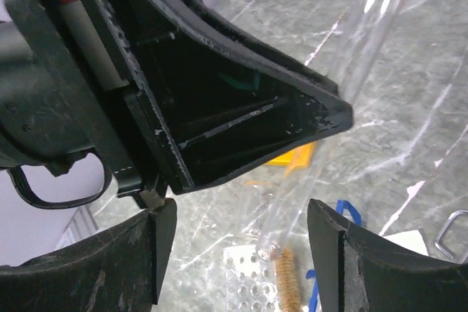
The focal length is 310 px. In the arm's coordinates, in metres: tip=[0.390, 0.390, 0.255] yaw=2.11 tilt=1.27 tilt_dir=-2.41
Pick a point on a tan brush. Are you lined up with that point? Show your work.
Tan brush: pixel (288, 286)
Where the gripper would land if it went straight down: (241, 205)
Gap right in the image ≈ -0.092 m (measured in the arm's xy plane; from this camera angle, the point appears right of the landing spot)
Gap up in the image ≈ -0.043 m
Image right, in the arm's axes = (cos(yaw), sin(yaw)) = (cos(2.11), sin(2.11)) = (-0.513, 0.858)
Image up, in the arm's axes = (-sin(yaw), cos(yaw)) = (-0.858, -0.513)
Move = gap right × image right + gap up × image up = -0.092 × (-0.513, 0.858) + (-0.043) × (-0.858, -0.513) = (0.084, -0.057) m
Target = tip + move = (0.390, 0.390) + (0.084, -0.057) = (0.474, 0.333) m
Distance to move = √(0.084² + (-0.057)²) = 0.102 m
Lined up (within 0.02 m)? 0.102 ≥ 0.02, so no
